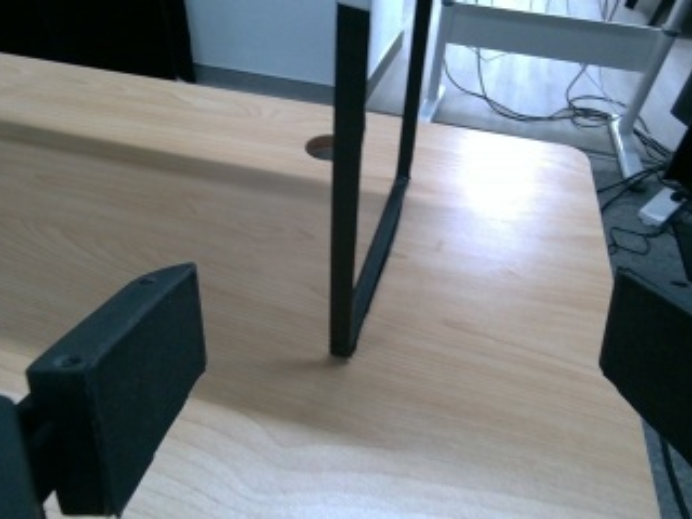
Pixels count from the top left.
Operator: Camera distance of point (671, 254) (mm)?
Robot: 1296
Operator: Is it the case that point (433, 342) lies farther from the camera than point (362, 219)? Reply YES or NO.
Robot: NO
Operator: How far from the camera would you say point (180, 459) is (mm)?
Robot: 239
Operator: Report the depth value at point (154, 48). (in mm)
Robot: 1512
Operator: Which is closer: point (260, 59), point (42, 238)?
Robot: point (42, 238)
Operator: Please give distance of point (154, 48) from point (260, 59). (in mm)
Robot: 432
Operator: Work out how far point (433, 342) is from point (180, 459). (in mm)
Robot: 157
